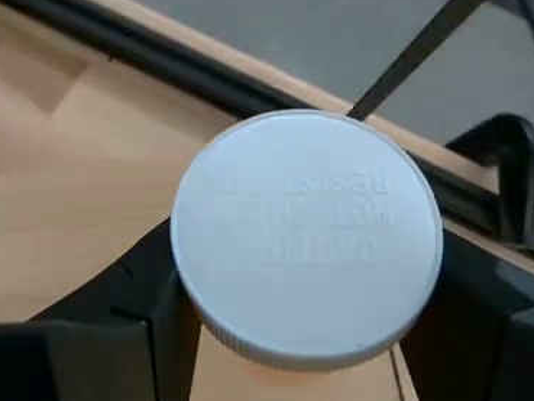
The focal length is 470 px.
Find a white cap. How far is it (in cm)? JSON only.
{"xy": [307, 238], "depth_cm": 7.1}
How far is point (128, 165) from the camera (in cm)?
21.5
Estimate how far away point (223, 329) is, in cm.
6.6
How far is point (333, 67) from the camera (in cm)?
133.4
